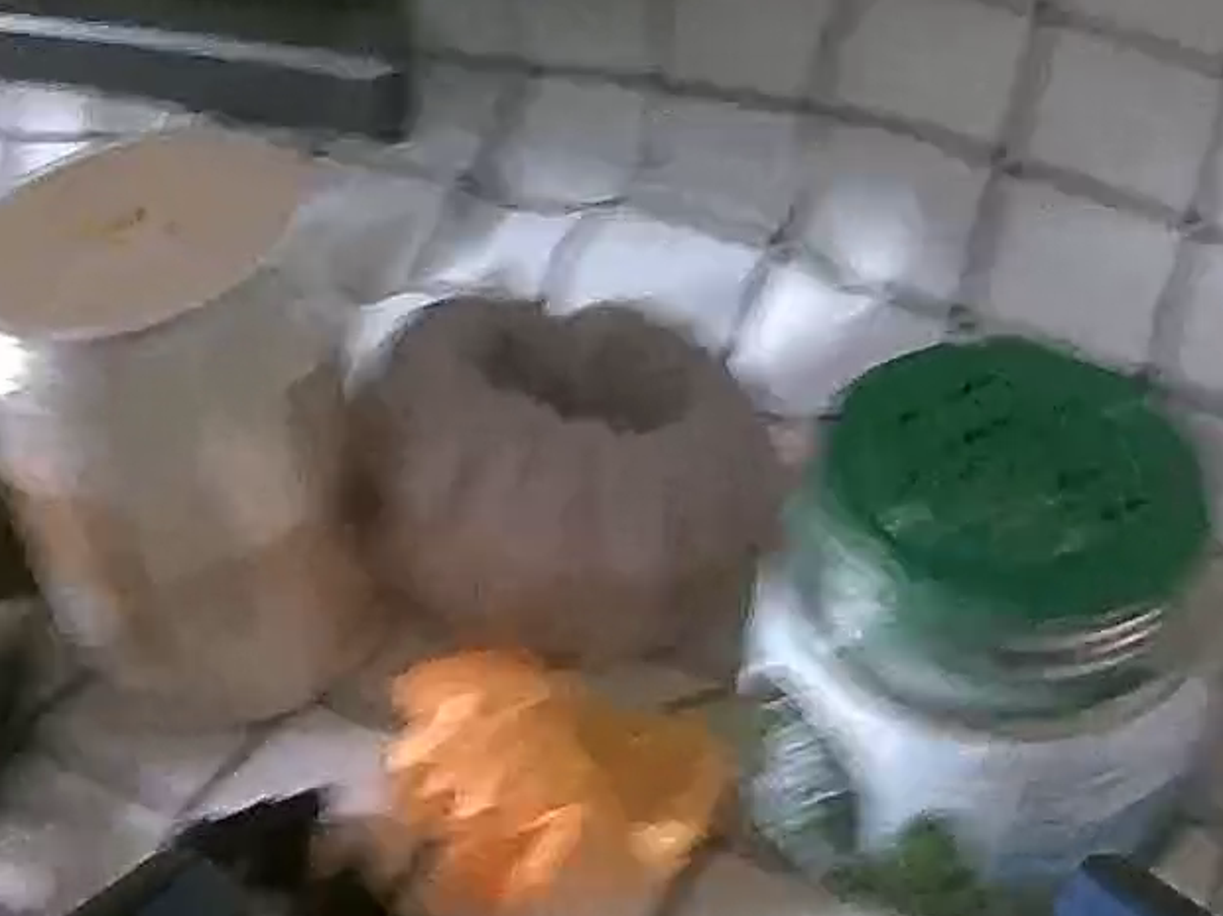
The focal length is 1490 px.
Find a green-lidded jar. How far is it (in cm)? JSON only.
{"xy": [979, 704], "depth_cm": 22.4}
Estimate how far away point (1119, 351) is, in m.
0.34
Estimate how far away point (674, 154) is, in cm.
37.9
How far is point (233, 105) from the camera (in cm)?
33.6
